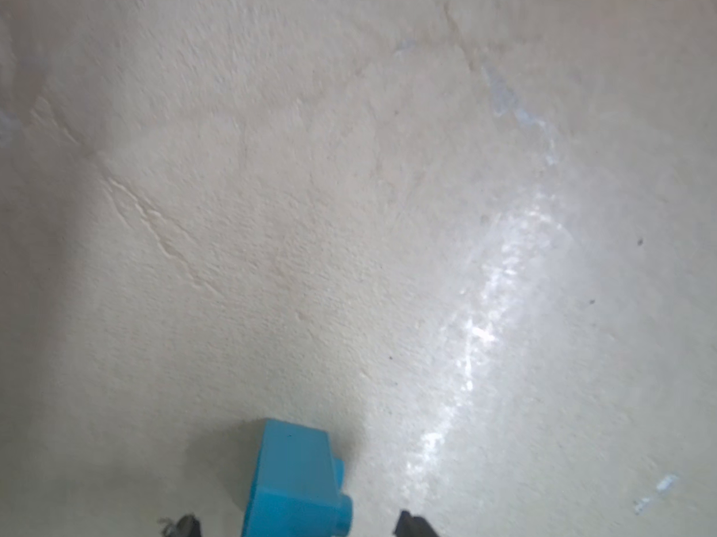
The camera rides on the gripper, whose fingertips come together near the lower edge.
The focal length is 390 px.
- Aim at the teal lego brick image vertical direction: up
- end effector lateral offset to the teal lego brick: 0.4 centimetres to the left
